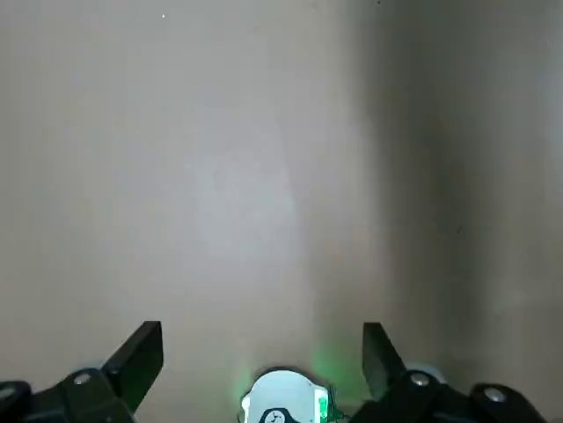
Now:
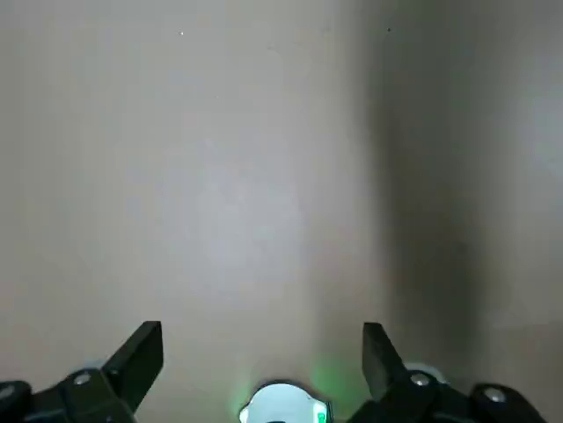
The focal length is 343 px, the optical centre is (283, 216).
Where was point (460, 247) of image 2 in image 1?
[460, 230]
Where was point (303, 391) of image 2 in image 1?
[304, 377]
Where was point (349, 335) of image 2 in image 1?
[349, 321]
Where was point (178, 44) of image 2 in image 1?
[163, 27]
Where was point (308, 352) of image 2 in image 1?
[307, 339]
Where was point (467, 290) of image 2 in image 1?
[468, 274]
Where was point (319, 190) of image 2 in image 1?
[314, 176]
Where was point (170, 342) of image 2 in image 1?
[169, 331]
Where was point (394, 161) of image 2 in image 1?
[391, 143]
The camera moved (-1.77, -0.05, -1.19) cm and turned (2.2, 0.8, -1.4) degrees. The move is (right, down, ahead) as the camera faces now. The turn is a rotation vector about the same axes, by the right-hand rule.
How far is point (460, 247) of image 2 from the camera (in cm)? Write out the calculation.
In image 1: (460, 230)
Lens distortion: small
Corrected for the turn = (460, 230) rotated by (-2.2, -0.8, 1.4) degrees = (454, 247)
Parallax in x = 454 - 460 = -6 px, too small to triangulate
Estimated depth ~ 62.0 cm
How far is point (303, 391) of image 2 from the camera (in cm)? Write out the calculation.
In image 1: (304, 377)
Lens distortion: small
Corrected for the turn = (304, 377) rotated by (-2.2, -0.8, 1.4) degrees = (295, 394)
Parallax in x = 295 - 303 = -8 px, too small to triangulate
Estimated depth ~ 70.8 cm
